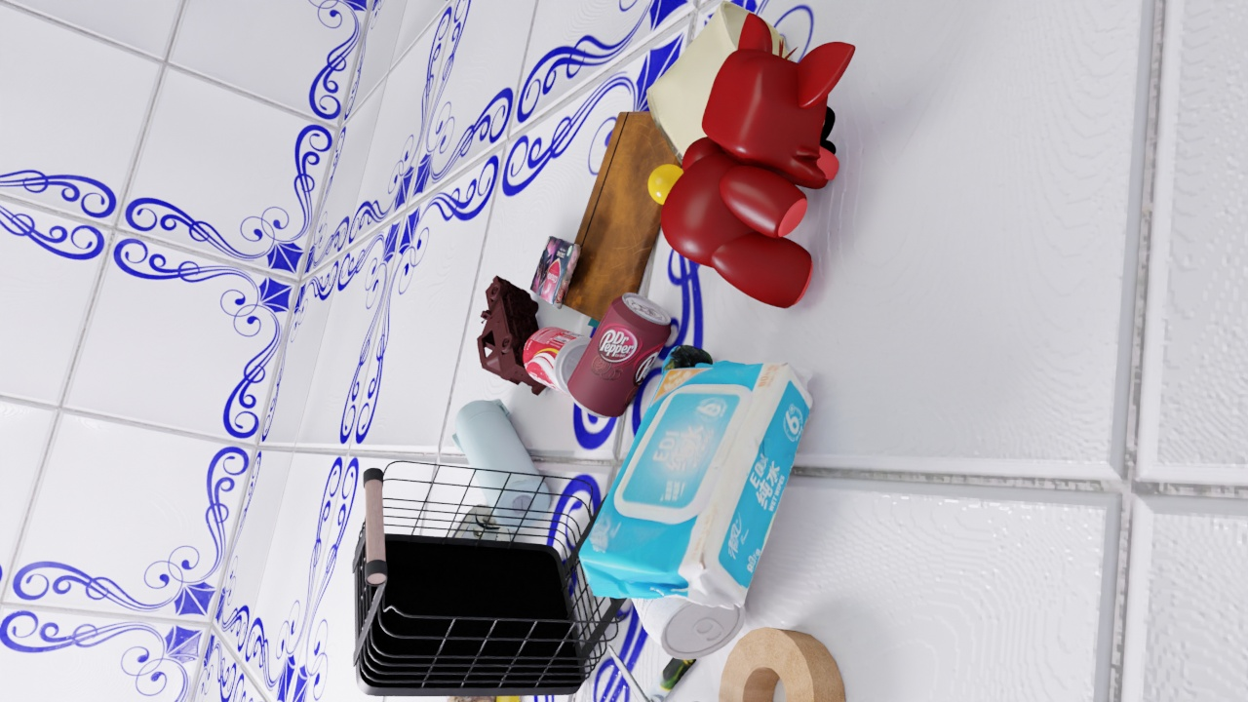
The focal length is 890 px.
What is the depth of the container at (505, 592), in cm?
79.4
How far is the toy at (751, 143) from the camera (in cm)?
69.5
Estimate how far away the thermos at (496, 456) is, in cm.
103.7
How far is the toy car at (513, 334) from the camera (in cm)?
108.5
